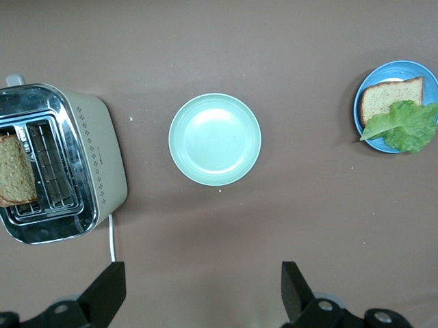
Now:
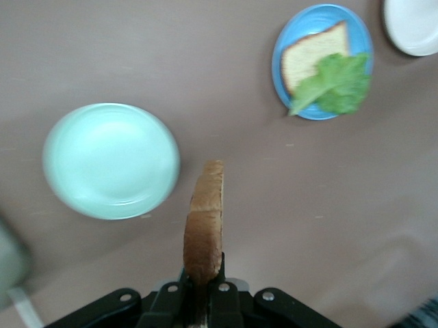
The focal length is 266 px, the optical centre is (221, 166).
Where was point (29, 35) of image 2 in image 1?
[188, 38]
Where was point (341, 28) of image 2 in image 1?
[419, 82]
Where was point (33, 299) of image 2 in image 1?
[115, 229]
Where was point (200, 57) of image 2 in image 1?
[298, 79]
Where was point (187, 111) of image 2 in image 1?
[276, 116]
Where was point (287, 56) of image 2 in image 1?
[368, 94]
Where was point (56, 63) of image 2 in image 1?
[198, 59]
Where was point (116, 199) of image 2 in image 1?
[203, 168]
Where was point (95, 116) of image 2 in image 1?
[211, 101]
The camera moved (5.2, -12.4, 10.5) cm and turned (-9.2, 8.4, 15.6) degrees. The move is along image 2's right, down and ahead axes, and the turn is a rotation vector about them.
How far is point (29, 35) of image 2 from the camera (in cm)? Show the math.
Match in image 1: (188, 38)
Lens distortion: small
Without the rotation = (188, 38) rotated by (9.2, -8.4, -15.6) degrees = (98, -4)
Shift in x = 98 − 29 = 69 px
Pixels from centre = 98 − 221 = -123 px
Depth = (focal length × move right − pixels from centre × move ahead) / shift = (266 × 5.2 − (-123) × 10.5) / 69 = (1383.2 − (-1291.5)) / 69 = 2674.7 / 69 = 38.8 cm
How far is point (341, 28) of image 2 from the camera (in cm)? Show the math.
Match in image 1: (419, 82)
Lens distortion: small
Without the rotation = (419, 82) rotated by (9.2, -8.4, -15.6) degrees = (343, -4)
Shift in y = -4 − 28 = -32 px
Pixels from centre = -4 − 166 = -170 px
Depth = (focal length × move down − pixels from centre × move ahead) / shift = (266 × (-12.4) − (-170) × 10.5) / (-32) = (-3298.4 − (-1785)) / (-32) = -1513.4 / (-32) = 47.3 cm
